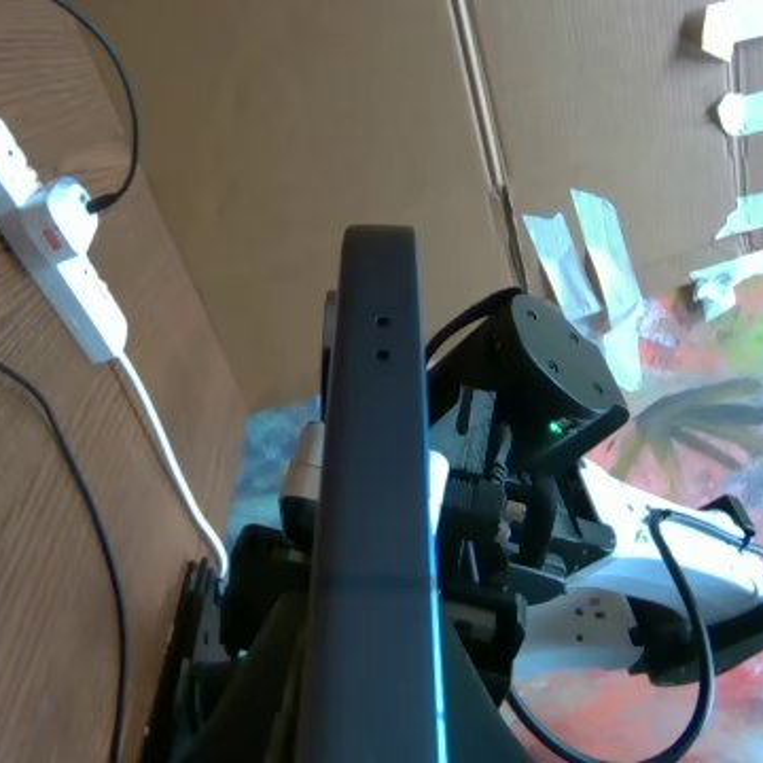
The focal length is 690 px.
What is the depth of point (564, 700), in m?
1.40
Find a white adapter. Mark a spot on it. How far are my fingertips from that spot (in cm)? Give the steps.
Where the fingertips would meet: pixel (323, 627), depth ~ 9.5 cm
White adapter: pixel (43, 219), depth ~ 50.0 cm
Forward = object depth - fingertip depth = 50.0 - 9.5 = 40.5 cm
Right of the fingertips ~ -20.9 cm
Down from the fingertips ~ -15.4 cm
Total distance = sqrt(forward**2 + right**2 + down**2) = sqrt(40.5**2 + (-20.9)**2 + (-15.4)**2) = 48.1 cm
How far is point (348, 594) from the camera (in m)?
0.07
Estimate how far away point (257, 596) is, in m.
0.22
